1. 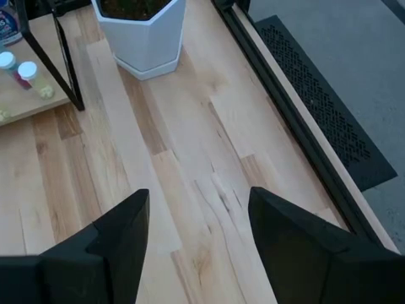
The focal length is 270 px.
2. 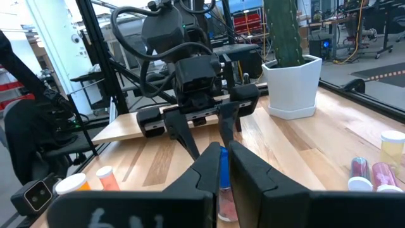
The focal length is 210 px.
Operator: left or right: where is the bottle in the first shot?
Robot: Left.
